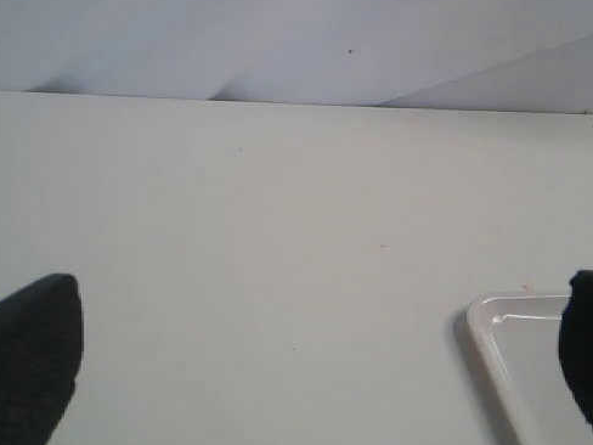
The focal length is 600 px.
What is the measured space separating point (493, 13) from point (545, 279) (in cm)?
31.8

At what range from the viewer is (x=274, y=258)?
0.452 m

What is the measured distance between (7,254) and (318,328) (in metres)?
0.233

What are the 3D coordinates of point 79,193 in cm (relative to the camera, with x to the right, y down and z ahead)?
(-18.3, -2.5, 51.6)

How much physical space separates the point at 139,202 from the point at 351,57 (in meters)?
0.291

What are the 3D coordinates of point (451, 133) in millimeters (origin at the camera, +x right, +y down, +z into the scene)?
(167, -96, 636)

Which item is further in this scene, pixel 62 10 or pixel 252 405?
pixel 62 10

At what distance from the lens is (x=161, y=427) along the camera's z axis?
13.16 inches

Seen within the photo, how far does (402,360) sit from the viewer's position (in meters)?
0.374

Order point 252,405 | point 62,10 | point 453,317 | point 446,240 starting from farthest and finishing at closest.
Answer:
point 62,10
point 446,240
point 453,317
point 252,405

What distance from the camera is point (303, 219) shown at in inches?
19.48

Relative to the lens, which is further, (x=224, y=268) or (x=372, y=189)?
(x=372, y=189)

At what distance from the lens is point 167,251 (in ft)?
1.495

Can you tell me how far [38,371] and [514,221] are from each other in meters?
0.461

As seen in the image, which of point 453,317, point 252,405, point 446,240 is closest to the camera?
point 252,405

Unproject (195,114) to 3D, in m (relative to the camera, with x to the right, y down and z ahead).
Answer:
(-0.111, -0.118, 0.653)

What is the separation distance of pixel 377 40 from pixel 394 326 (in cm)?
35.8

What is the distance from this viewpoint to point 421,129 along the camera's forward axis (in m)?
0.642

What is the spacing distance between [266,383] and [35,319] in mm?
276

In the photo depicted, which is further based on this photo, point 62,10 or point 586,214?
point 62,10

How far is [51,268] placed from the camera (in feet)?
1.428

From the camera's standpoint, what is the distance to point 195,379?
1.179 ft

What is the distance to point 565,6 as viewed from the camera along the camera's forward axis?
0.611 metres
